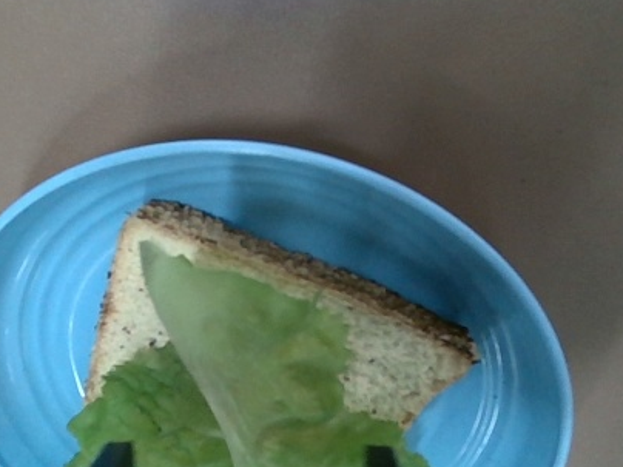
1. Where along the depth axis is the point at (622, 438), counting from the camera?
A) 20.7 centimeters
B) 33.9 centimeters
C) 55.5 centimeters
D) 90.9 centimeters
A)
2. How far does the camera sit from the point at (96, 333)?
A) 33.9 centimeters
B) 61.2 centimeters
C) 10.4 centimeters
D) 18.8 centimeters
D)
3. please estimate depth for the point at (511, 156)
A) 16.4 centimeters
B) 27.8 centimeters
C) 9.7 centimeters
A)
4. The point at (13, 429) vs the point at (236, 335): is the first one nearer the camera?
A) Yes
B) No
B)
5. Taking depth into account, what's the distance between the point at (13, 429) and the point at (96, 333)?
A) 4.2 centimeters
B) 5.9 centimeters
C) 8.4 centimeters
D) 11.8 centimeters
B)
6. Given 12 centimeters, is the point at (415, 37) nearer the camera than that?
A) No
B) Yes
A)
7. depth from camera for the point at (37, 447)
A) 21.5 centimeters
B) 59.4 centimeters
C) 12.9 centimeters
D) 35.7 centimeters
A)
